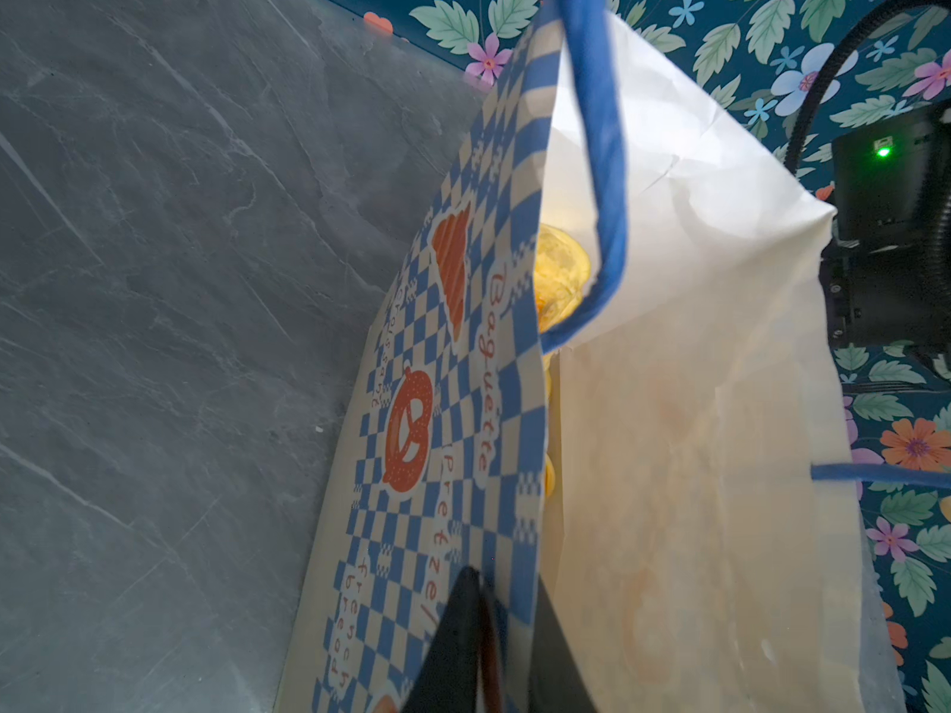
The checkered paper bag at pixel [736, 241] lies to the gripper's right.
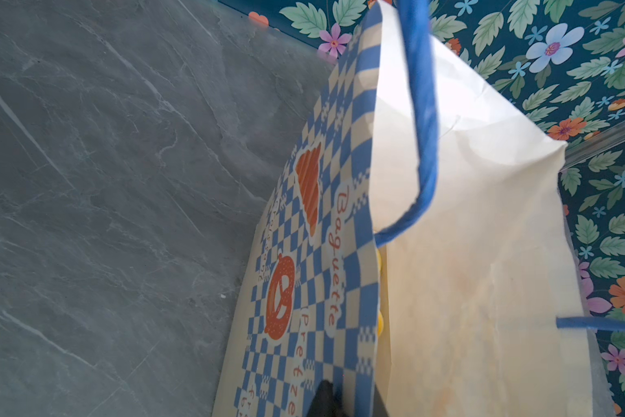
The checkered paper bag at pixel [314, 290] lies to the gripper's left.
